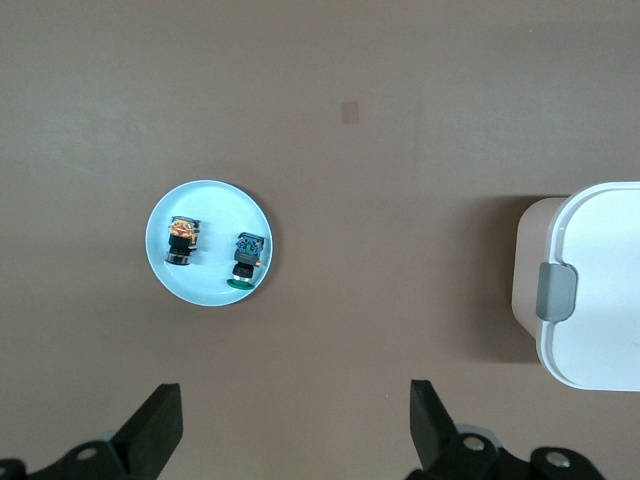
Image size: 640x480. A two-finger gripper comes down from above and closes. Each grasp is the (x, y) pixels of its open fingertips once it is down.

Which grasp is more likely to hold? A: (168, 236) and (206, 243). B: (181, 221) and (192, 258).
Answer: A

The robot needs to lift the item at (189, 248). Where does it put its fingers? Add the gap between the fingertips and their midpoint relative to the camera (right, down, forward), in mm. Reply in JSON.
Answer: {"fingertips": [[162, 233], [212, 247]], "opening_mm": 75, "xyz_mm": [-200, -6, 569]}

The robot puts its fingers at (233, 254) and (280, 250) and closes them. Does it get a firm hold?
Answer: Yes

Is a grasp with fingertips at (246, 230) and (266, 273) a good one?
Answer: No

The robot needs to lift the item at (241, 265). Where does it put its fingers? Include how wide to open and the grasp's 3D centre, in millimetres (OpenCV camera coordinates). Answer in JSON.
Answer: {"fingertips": [[232, 241], [268, 281]], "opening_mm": 79, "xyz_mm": [-107, 25, 570]}

